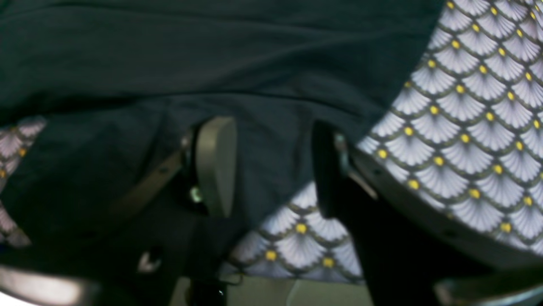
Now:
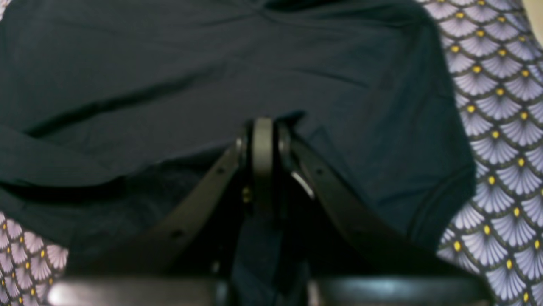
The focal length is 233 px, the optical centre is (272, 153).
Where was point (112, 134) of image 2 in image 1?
out of view
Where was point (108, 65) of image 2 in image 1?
out of view
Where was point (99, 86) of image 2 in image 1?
out of view
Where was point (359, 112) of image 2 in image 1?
out of view
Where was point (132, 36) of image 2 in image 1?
out of view
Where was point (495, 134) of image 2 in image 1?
out of view
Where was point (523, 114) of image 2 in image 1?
out of view
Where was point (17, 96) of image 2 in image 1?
out of view
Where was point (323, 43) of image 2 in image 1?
out of view
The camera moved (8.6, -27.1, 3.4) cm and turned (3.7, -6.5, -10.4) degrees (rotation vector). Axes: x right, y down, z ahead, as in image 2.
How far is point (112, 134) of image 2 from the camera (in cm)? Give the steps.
In image 1: out of view, so can't triangulate
Depth ~ 24.2 cm
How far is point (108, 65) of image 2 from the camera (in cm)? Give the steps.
In image 1: out of view, so can't triangulate
Depth ~ 27.3 cm
